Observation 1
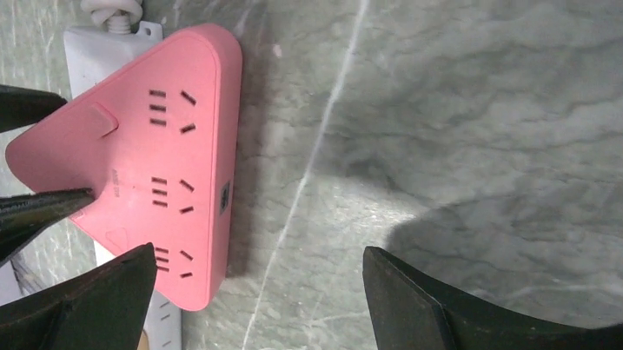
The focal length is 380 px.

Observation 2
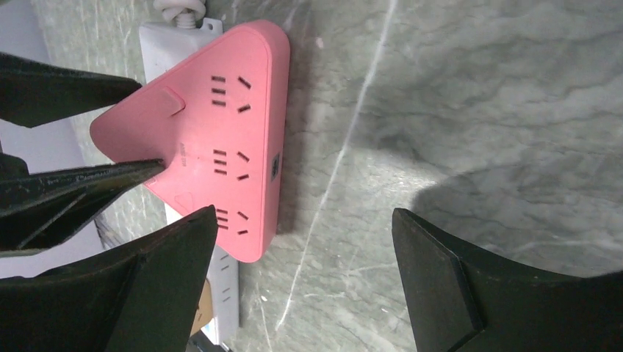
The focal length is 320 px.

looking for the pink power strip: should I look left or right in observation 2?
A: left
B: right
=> A
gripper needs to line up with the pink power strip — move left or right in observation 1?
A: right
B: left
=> B
